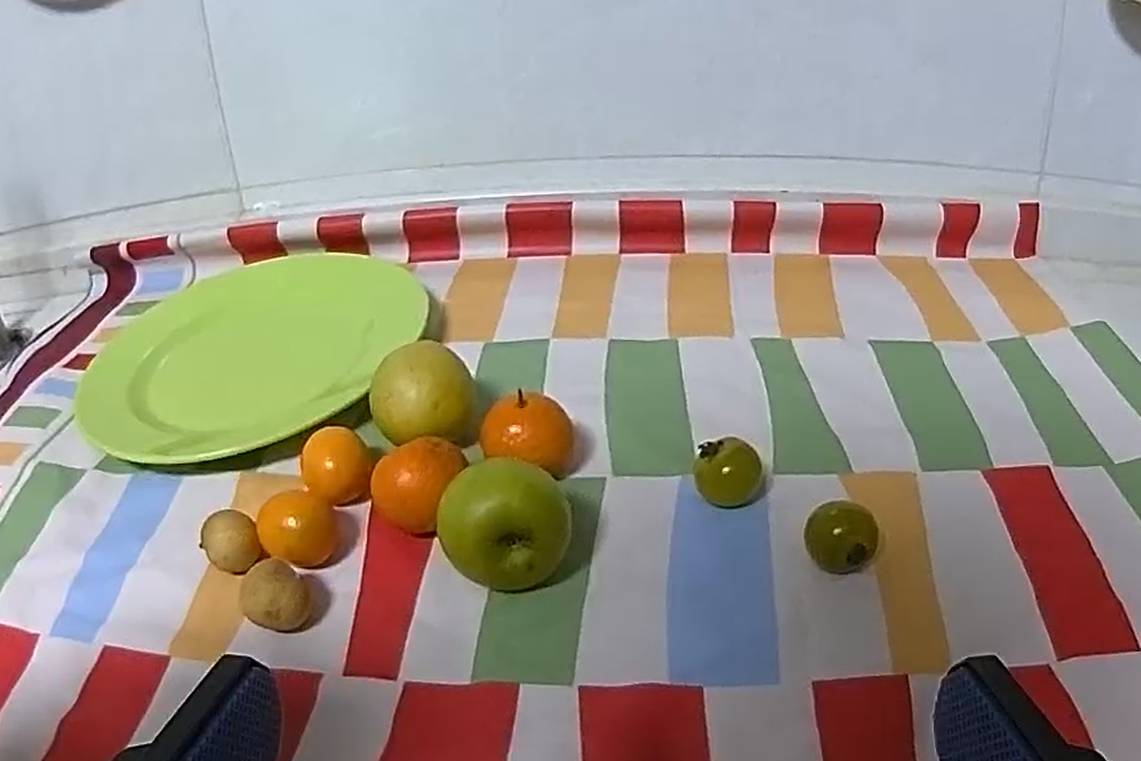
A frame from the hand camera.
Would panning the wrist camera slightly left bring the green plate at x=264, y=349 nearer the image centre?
yes
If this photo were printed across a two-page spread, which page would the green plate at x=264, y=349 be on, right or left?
left
